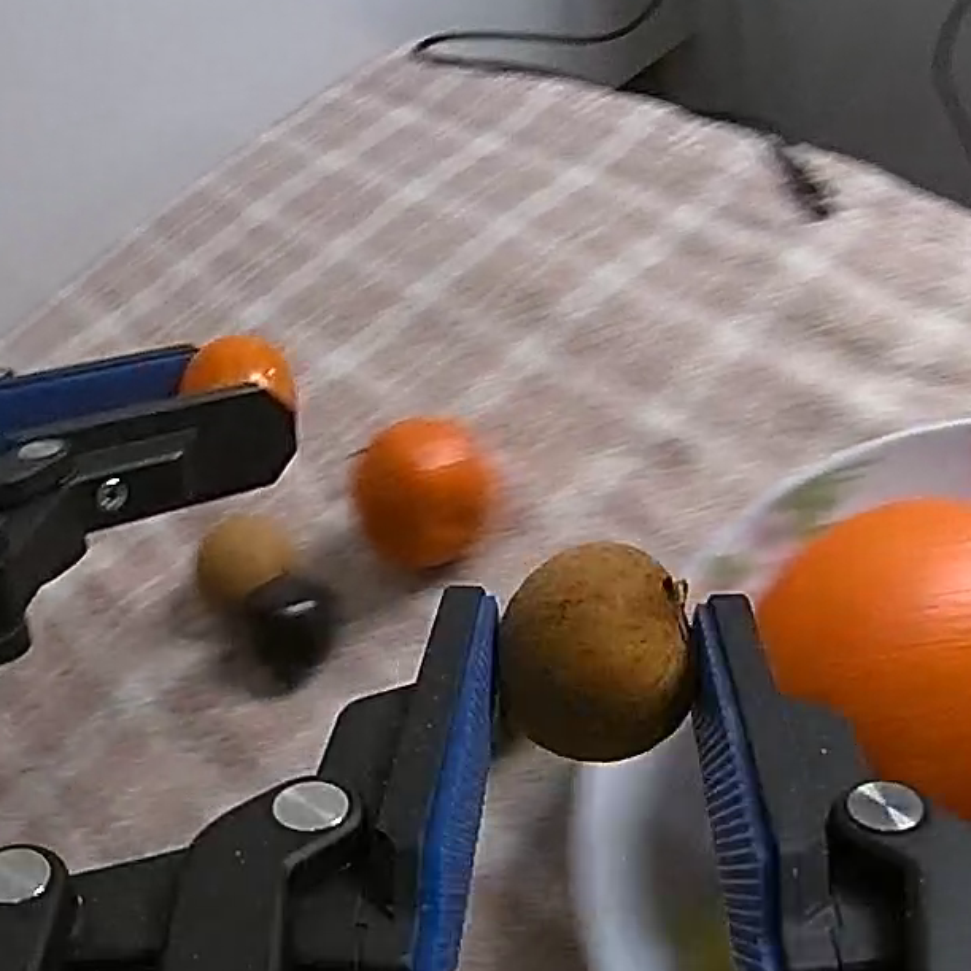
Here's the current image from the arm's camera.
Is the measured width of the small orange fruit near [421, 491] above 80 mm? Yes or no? no
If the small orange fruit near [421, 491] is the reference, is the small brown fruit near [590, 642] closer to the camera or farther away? closer
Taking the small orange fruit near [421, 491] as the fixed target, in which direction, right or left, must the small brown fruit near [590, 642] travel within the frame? left
